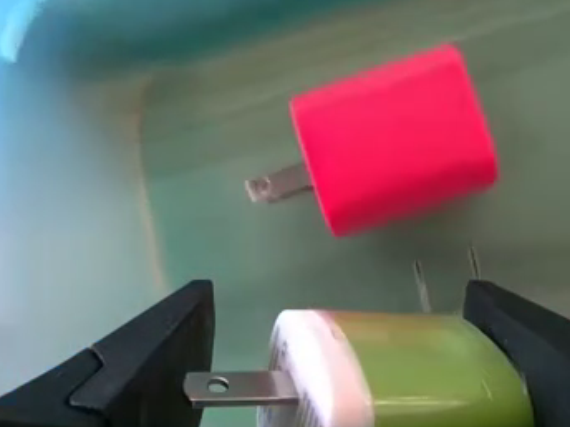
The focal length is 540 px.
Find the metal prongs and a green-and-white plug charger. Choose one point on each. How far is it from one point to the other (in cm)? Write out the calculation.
Metal prongs: at (216, 389), depth ≈ 8.2 cm
Green-and-white plug charger: at (416, 403), depth ≈ 7.3 cm
Offset across the image ≈ 2.8 cm
Depth offset = 8.2 − 7.3 = 0.9 cm
Distance = √(offset across the image² + depth offset²) = √(2.8² + 0.9²) = 2.9 cm
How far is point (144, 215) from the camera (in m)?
0.17
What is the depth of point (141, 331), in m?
0.08
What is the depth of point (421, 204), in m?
0.12
